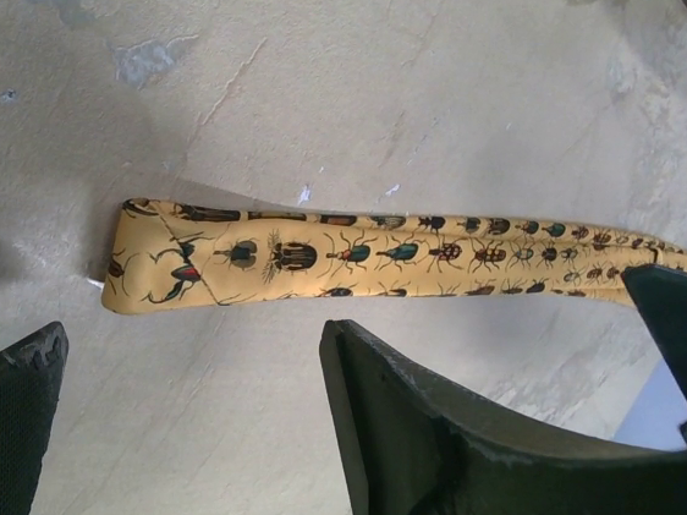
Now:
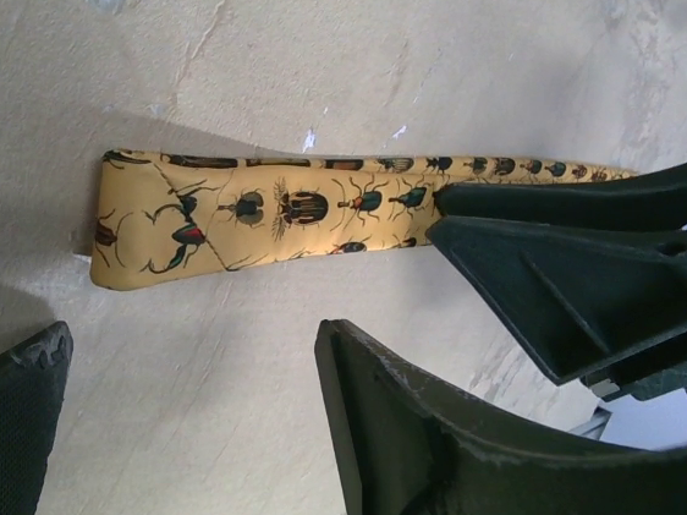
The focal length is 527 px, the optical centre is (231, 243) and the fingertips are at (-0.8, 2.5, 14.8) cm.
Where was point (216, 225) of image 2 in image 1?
[212, 267]
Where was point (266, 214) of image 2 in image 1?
[259, 260]
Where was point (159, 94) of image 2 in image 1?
[172, 153]
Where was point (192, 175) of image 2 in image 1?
[192, 227]
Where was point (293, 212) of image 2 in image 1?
[284, 259]
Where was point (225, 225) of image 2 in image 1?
[219, 267]
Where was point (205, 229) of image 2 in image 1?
[201, 269]
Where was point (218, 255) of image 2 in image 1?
[211, 291]
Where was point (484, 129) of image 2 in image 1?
[478, 189]
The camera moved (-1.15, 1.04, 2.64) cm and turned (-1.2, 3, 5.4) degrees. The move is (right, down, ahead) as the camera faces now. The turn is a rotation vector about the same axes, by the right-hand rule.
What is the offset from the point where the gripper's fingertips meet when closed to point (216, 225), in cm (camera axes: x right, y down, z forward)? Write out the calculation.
Match in image 1: (212, 267)
Lens distortion: small
Without the rotation = (212, 267) rotated by (1.2, -3, -5.4) degrees = (186, 259)
Disparity in y = 259 - 225 = 34 px
Pixels from centre = 259 - 243 = 16 px
Depth = (focal length · move down - pixels from centre · move ahead) / disparity = (527 · 1.04 - 16 · 2.64) / 34 = (548.08 - 42.24) / 34 = 505.84 / 34 = 14.9 cm
Right of the camera = (x - centre x) · depth / focal length = (216 - 231) · 14.9 / 527 = -0.4 cm
Down from the camera = (y - centre y) · depth / focal length = (225 - 243) · 14.9 / 527 = -0.5 cm
From the fingertips = (right, down, depth) - fingertips = (-0.4, -0.5, 14.9) - (-0.8, 2.5, 14.8) = (0.4, -3.0, 0.1) cm
Between the fingers? no
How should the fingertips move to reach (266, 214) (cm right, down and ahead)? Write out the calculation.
Match in image 1: (259, 260)
Lens distortion: small
Without the rotation = (259, 260) rotated by (1.2, -3, -5.4) degrees = (232, 248)
Disparity in x = 232 - 266 = -34 px
Pixels from centre = 232 - 231 = 1 px
Depth = (focal length · move right - pixels from centre · move ahead) / disparity = (527 · (-1.15) - 1 · 2.64) / (-34) = (-606.05 - 2.64) / (-34) = -608.69 / (-34) = 17.9 cm
Right of the camera = (x - centre x) · depth / focal length = (266 - 231) · 17.9 / 527 = 1.2 cm
Down from the camera = (y - centre y) · depth / focal length = (214 - 243) · 17.9 / 527 = -1.0 cm
From the fingertips = (right, down, depth) - fingertips = (1.2, -1.0, 17.9) - (-0.8, 2.5, 14.8) = (2.0, -3.5, 3.1) cm
Between the fingers? no
